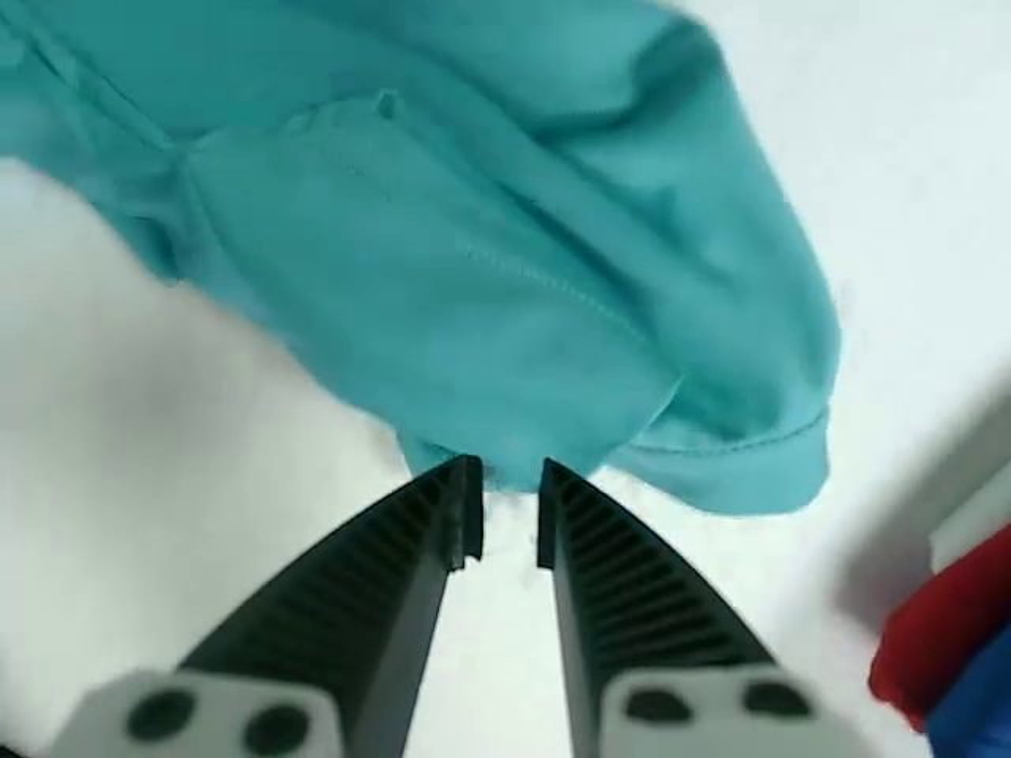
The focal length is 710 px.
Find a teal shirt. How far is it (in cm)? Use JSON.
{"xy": [474, 239], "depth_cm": 20.7}
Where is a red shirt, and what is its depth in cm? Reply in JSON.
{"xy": [934, 632], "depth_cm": 21.7}
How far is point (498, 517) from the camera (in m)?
0.240
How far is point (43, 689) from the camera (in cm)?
26.0
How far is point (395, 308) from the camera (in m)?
0.209
